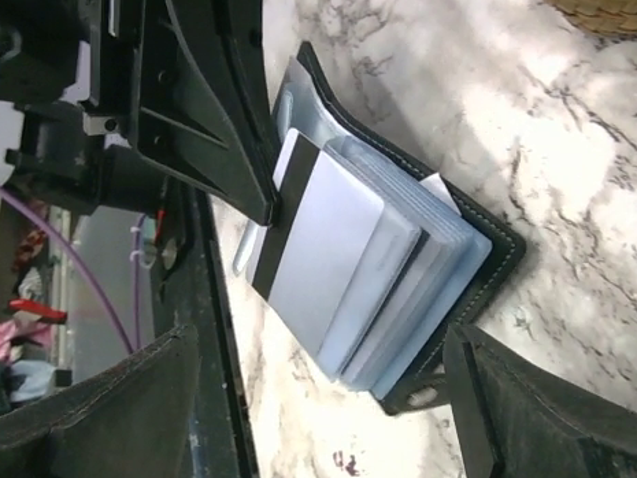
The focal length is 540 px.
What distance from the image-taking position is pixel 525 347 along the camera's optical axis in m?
0.188

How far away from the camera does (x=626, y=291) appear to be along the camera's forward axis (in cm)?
16.1

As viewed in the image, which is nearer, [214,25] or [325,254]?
[325,254]

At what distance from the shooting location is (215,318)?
0.433 m

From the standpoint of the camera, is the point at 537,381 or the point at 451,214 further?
the point at 451,214

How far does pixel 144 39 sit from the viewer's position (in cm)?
23.3

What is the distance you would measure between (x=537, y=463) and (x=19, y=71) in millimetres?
344

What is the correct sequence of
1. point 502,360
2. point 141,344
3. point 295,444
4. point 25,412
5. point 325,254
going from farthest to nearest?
point 141,344 > point 295,444 > point 325,254 > point 502,360 > point 25,412

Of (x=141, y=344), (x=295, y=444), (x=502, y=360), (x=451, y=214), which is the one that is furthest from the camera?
(x=141, y=344)

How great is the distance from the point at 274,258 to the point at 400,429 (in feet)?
0.310

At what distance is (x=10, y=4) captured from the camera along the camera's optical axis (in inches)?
11.62

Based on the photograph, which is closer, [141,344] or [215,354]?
[215,354]

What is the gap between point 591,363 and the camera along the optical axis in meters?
0.166

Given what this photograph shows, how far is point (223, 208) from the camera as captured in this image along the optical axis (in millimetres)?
446

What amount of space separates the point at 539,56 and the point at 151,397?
18.3 cm

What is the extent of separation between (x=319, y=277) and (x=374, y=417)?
0.081 meters

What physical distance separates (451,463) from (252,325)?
19.3 cm

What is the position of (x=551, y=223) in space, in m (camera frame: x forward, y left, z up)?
(0.188, -0.083, 0.005)

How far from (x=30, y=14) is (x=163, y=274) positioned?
27.7 cm

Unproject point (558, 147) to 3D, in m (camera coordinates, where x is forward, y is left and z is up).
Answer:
(0.190, -0.086, 0.033)

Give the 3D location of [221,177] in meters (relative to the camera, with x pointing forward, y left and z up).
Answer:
(0.242, 0.043, 0.027)

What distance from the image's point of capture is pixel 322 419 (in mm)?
285

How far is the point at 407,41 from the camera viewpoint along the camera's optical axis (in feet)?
0.904
